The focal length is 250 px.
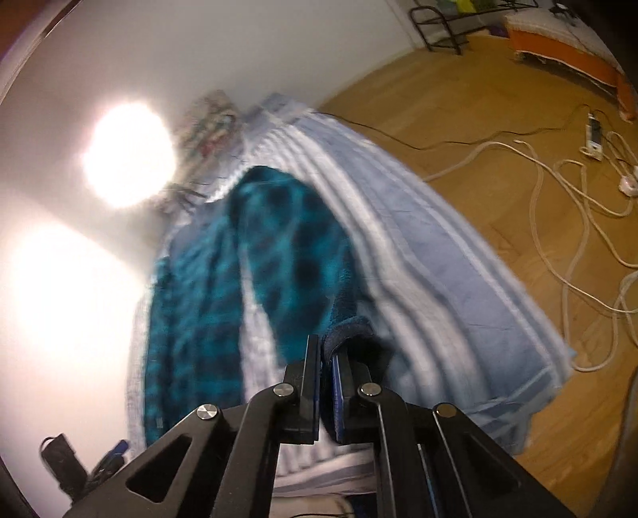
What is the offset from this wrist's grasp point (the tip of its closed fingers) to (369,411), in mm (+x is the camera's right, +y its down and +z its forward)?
(14, 7, -61)

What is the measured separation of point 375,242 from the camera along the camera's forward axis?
22.8cm

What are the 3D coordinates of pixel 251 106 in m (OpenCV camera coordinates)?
(-0.471, -1.109, 1.312)

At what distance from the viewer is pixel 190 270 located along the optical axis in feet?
1.756

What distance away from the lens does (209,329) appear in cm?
35.9

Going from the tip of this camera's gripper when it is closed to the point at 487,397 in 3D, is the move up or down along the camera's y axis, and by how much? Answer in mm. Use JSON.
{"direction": "down", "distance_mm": 52}

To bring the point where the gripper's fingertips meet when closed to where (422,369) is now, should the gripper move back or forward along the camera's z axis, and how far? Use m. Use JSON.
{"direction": "forward", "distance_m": 0.031}

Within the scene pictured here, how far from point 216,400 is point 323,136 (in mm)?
485

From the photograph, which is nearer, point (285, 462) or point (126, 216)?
point (285, 462)

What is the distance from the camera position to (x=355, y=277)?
214 millimetres

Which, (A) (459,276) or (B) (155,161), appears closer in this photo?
(A) (459,276)

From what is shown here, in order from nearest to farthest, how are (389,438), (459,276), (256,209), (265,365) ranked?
1. (389,438)
2. (459,276)
3. (265,365)
4. (256,209)

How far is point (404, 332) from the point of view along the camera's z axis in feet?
0.574

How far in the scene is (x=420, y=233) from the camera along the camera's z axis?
20.9 centimetres

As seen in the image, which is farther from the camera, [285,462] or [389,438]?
[285,462]

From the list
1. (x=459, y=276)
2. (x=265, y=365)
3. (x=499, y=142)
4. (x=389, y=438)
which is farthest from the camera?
(x=499, y=142)

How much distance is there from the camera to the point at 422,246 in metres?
0.201

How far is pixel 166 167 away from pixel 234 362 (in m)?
0.816

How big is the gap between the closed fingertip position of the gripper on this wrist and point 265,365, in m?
0.166

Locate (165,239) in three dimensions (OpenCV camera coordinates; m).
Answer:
(-0.784, -0.172, 1.049)

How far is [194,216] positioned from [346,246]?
650mm

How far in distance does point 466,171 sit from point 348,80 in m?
1.374

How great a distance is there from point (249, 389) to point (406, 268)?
226 millimetres

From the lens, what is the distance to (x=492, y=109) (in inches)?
21.87

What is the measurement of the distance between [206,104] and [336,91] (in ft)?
2.988

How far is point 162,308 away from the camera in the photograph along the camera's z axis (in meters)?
0.512

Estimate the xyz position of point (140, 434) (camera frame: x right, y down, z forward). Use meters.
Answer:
(-0.518, 0.458, 0.439)
